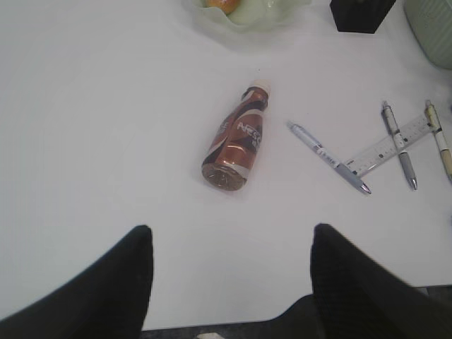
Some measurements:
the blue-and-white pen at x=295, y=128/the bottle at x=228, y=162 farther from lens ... The blue-and-white pen.
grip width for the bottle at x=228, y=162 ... 5.3 cm.
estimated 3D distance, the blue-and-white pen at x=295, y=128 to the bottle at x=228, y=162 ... 14.7 cm.
